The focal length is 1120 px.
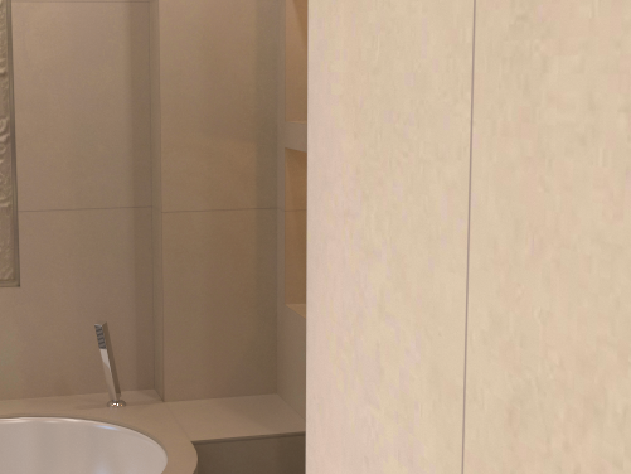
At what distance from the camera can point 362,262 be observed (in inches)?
22.3

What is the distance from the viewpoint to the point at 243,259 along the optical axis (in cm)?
349

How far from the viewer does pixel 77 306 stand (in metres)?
3.49

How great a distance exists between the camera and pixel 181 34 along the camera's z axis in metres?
3.33

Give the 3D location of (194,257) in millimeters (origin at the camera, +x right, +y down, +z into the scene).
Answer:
(-374, 64, 3440)

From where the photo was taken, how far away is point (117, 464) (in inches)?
128

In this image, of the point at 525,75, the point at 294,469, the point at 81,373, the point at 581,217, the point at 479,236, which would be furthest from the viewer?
the point at 81,373

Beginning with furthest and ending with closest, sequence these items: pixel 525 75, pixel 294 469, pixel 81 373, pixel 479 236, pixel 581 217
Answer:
pixel 81 373
pixel 294 469
pixel 479 236
pixel 525 75
pixel 581 217

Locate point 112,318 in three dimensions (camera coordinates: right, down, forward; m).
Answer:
(-0.65, 0.26, 3.54)

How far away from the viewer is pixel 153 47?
3.40 metres

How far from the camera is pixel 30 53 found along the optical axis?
3.33 metres

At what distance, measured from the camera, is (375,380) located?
557 millimetres

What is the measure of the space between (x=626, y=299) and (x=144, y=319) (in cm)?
329

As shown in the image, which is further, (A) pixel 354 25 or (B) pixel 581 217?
(A) pixel 354 25

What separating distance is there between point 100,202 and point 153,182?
0.59ft

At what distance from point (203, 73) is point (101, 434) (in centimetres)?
113

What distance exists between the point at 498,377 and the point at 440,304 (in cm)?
6

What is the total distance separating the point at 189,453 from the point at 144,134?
104cm

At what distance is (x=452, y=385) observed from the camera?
18.7 inches

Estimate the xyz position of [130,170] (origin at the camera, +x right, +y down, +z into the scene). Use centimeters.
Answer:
(-58, -21, 349)

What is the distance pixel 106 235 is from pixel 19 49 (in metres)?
0.63

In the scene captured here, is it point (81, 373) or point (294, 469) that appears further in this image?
point (81, 373)

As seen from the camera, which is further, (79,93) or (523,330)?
(79,93)
